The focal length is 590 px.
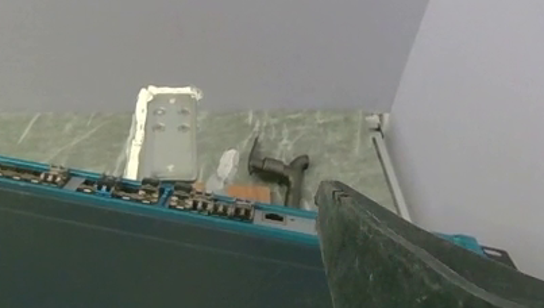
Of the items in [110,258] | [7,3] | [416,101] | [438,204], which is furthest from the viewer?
[416,101]

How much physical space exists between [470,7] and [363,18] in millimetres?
144

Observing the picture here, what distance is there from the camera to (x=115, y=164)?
771 mm

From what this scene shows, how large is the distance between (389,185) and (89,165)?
0.40m

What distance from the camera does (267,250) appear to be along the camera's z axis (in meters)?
0.39

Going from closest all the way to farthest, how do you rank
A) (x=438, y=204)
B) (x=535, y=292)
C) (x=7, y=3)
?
(x=535, y=292) → (x=7, y=3) → (x=438, y=204)

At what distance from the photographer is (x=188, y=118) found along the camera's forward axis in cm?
47.4

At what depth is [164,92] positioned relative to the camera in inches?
19.34

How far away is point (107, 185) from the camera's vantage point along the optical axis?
39.3 centimetres

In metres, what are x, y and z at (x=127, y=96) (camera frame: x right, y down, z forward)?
(-0.207, -0.082, 0.816)

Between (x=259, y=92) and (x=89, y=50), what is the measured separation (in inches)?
9.76

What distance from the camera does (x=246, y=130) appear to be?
2.756ft

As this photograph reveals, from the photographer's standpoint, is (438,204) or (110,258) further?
(438,204)

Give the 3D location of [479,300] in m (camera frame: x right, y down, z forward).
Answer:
(0.025, 0.018, 0.079)

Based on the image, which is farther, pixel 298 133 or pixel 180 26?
pixel 298 133

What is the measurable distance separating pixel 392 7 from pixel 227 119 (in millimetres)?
266

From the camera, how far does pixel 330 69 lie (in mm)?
832

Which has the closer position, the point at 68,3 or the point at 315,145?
the point at 68,3

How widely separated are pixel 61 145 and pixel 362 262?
0.73 meters

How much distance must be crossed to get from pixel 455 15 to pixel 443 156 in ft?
0.54

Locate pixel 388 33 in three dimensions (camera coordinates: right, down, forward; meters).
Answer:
(0.148, -0.160, 0.800)

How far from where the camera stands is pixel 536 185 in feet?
1.88

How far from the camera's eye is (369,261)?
0.12m
